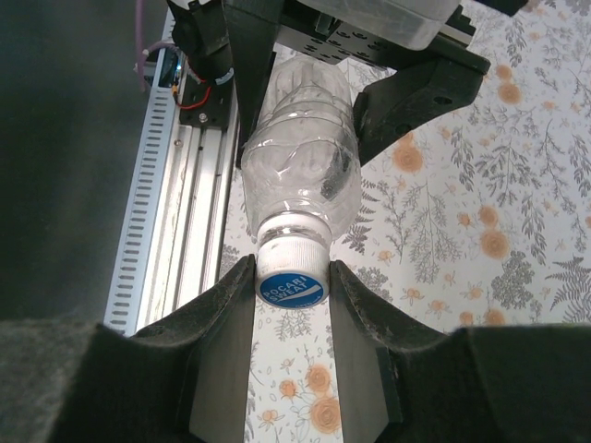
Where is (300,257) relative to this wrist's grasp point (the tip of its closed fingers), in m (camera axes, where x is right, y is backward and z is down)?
(0.003, 0.015, -0.005)

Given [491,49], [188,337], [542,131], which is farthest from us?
[491,49]

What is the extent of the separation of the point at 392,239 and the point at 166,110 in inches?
14.81

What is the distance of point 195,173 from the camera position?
20.02 inches

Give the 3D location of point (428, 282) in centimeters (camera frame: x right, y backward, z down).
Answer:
(17.7, -49.2, 8.5)

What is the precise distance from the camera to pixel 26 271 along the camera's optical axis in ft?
1.490

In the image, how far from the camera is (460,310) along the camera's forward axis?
0.485m

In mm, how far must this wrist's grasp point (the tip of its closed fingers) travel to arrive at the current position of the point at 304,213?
22

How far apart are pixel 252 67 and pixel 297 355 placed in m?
0.374

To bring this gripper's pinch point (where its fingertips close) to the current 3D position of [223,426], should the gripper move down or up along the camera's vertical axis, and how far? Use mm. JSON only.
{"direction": "down", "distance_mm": 28}

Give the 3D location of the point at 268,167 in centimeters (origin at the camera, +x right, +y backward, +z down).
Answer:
(-1.3, -16.6, -2.4)

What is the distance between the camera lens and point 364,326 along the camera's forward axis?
0.262 ft

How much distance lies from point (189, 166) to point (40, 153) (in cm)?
20.6

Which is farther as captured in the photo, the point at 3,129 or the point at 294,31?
the point at 3,129

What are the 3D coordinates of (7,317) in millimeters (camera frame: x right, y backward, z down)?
(-351, -437, 119)

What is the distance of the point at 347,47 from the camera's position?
0.172 metres

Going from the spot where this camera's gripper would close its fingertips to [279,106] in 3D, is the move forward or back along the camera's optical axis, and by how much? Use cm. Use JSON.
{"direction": "forward", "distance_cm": 3.5}

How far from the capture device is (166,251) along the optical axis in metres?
0.475

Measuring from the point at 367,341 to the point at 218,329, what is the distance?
31 millimetres

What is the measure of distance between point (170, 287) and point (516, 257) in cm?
47.7

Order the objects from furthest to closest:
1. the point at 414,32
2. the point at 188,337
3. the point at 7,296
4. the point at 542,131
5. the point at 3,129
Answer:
1. the point at 542,131
2. the point at 3,129
3. the point at 7,296
4. the point at 414,32
5. the point at 188,337

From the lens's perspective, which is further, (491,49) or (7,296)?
(491,49)

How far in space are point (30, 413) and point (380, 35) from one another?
10.2 centimetres

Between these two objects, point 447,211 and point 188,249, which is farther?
point 447,211

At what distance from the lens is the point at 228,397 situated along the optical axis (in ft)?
0.289

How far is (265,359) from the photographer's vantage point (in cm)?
44.7

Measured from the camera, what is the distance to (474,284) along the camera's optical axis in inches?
19.53
